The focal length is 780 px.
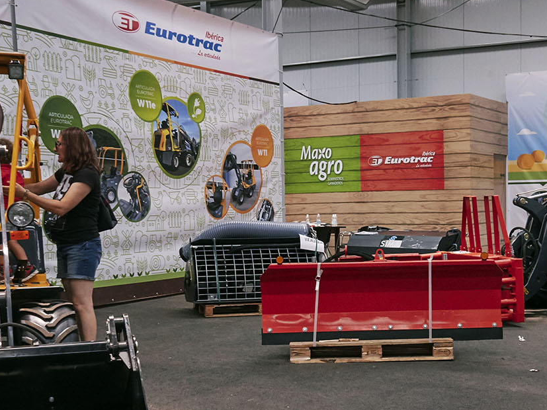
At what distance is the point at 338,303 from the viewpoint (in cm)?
707

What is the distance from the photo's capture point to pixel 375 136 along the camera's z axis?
1593 cm

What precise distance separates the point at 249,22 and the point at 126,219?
42.6 ft

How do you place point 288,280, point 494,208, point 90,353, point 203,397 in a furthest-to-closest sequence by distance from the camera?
1. point 494,208
2. point 288,280
3. point 203,397
4. point 90,353

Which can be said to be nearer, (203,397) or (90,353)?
(90,353)

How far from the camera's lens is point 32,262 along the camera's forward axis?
19.4 feet

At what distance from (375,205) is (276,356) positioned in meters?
8.93

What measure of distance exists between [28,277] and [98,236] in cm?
56

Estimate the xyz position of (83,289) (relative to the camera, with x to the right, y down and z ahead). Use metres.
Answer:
(-1.39, 0.63, 5.98)

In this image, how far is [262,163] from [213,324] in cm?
538

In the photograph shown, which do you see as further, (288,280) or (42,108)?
(42,108)

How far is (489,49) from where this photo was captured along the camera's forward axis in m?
19.7

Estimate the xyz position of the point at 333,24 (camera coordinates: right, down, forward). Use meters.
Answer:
(1.73, -5.04, 22.36)

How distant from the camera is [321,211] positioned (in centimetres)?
1645

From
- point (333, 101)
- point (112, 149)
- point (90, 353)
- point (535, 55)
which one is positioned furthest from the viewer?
point (333, 101)

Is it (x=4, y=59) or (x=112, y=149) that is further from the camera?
(x=112, y=149)

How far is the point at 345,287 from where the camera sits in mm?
7045

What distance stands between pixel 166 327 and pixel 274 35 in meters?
7.03

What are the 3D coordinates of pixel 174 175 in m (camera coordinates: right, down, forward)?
(-1.51, -0.44, 12.52)

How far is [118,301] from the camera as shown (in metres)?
11.6

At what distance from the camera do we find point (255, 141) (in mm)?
14126

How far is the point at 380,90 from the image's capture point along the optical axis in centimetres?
2164

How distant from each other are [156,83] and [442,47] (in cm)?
1053
